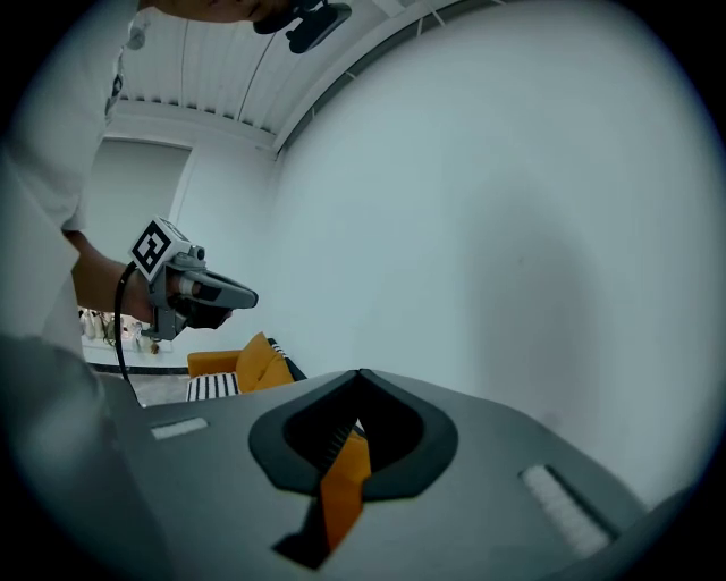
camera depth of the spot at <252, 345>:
1132 millimetres
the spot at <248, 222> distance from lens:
1691 millimetres
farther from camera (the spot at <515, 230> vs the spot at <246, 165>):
The spot at <246, 165>
